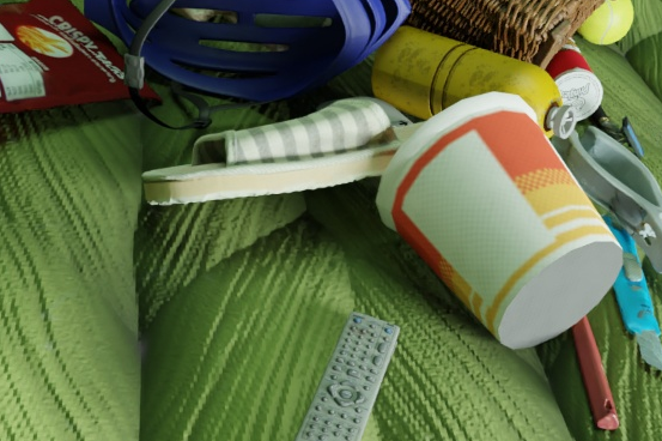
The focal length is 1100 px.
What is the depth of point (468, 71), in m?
0.837
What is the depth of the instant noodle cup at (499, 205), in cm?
70.4
